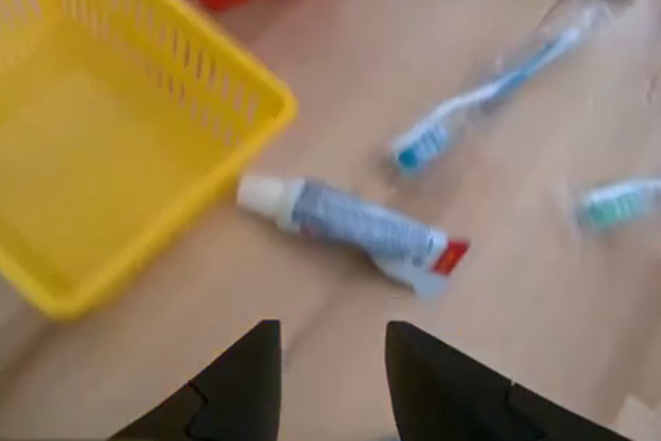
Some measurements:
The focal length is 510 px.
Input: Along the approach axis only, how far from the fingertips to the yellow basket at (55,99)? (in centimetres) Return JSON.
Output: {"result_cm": 14.3}
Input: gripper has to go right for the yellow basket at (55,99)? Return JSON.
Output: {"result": false}
